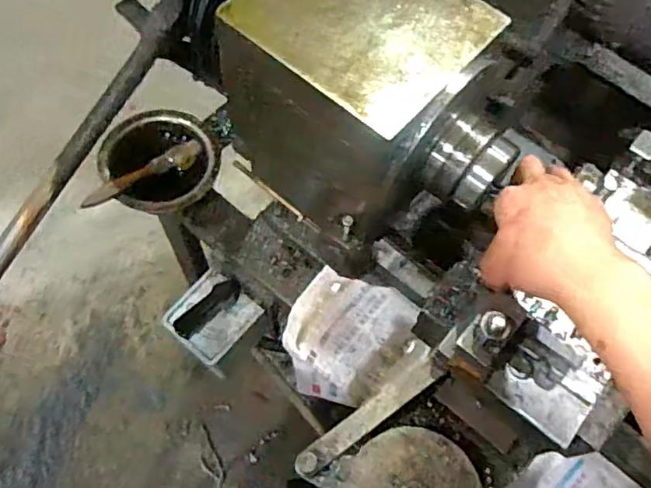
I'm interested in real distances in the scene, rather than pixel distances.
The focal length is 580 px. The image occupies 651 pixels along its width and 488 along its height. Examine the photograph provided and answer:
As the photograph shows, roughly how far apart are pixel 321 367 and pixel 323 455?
238 millimetres

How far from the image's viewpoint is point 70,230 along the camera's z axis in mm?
1408

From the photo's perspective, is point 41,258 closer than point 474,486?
No

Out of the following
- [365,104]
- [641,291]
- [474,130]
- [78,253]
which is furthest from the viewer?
[78,253]

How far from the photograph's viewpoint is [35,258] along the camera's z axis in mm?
1374

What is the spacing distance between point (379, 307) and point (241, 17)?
331 mm

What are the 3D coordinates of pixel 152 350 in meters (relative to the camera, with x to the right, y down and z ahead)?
(-0.402, 0.248, 1.346)

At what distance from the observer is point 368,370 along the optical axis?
0.636 meters

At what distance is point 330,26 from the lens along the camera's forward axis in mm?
431

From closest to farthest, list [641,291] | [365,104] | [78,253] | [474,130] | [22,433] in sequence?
[641,291] < [365,104] < [474,130] < [22,433] < [78,253]

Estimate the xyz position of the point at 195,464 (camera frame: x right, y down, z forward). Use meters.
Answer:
(-0.281, 0.478, 1.259)

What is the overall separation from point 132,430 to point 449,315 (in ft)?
3.326

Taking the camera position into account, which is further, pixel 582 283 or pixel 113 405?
pixel 113 405

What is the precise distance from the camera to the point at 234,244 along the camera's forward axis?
69.7 centimetres

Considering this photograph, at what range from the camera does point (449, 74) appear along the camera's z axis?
0.427 metres

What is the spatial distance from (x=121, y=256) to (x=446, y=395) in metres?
1.150

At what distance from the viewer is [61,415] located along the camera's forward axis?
1.295m

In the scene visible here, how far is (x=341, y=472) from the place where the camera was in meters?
0.430

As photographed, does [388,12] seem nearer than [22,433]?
Yes

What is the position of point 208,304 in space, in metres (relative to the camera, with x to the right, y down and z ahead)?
(-0.139, 0.071, 0.686)

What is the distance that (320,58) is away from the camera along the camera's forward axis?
16.51 inches

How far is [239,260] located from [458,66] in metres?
0.366

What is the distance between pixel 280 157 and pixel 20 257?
3.470 ft
